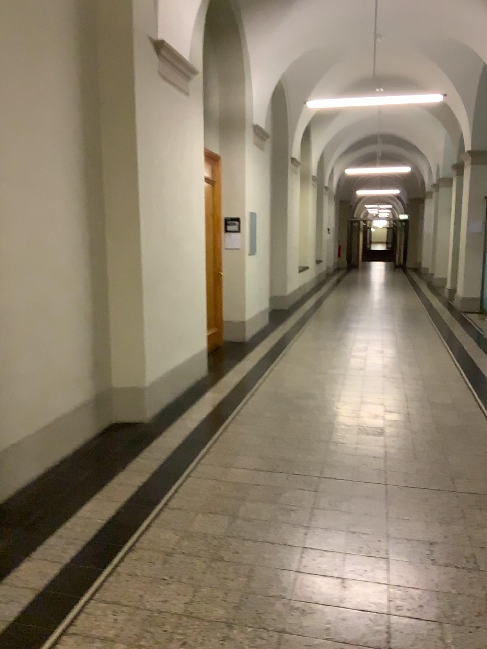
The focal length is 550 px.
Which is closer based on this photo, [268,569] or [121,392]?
[268,569]

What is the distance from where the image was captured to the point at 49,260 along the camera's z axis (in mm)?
3510

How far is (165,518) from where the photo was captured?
9.69 feet

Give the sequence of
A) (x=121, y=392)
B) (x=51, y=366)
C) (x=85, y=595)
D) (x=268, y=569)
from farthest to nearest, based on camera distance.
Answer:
(x=121, y=392) → (x=51, y=366) → (x=268, y=569) → (x=85, y=595)

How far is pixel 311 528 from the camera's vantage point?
9.36 ft

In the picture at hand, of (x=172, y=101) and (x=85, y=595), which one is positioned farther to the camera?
(x=172, y=101)

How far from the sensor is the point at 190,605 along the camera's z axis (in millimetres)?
2276

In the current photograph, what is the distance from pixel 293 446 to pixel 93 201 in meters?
2.31

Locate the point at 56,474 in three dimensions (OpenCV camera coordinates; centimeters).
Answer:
(-118, 95, 348)

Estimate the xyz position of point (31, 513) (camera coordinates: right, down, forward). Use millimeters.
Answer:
(-1138, 1011, 2964)

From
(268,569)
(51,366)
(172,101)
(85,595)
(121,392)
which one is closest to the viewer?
(85,595)

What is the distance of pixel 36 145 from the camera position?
10.8 feet

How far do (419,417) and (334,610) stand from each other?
249 cm

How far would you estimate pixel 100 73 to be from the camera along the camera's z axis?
13.1 feet

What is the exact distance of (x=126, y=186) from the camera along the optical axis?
4176mm

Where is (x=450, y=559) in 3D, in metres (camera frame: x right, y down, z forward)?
(0.97, 1.10, 2.58)

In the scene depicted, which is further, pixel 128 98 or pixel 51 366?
pixel 128 98

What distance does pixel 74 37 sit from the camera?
371cm

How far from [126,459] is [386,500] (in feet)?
5.64

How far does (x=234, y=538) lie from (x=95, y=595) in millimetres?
725

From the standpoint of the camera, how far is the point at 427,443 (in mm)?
3951

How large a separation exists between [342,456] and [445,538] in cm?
107

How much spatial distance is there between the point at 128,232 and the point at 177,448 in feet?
5.51
